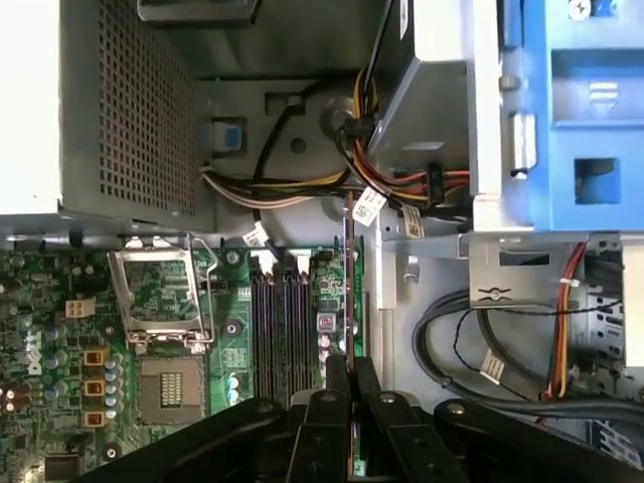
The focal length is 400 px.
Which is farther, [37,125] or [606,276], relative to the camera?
[606,276]

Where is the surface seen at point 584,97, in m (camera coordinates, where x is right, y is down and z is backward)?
(0.065, -0.037, -0.097)

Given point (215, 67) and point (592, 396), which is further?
point (215, 67)

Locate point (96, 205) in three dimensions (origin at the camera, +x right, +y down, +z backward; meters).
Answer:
(-0.067, -0.012, -0.117)

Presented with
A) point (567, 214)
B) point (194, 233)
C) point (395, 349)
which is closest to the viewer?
point (567, 214)

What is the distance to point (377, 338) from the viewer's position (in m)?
0.256

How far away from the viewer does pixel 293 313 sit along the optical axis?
0.781 feet

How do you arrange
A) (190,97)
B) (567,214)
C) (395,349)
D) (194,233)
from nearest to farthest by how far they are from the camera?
(567,214) → (190,97) → (194,233) → (395,349)

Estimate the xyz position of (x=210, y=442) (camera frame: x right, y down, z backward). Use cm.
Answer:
(-2.5, 4.4, -8.8)

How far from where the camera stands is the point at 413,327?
260 mm

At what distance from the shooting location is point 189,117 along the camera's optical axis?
0.208m

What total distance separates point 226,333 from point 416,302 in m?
0.122

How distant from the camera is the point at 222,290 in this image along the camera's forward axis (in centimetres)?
24.3

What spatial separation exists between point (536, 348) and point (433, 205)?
4.78 inches

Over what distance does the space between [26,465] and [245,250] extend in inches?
7.42

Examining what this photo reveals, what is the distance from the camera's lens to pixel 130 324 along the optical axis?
0.235 meters

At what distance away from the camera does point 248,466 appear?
0.324ft

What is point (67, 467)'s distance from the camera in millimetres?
241

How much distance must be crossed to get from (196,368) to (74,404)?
0.079 m

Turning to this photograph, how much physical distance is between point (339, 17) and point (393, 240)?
118 millimetres

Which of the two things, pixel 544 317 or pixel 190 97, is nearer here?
pixel 190 97

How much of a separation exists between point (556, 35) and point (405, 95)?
43 mm

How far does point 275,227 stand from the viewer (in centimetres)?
25.3
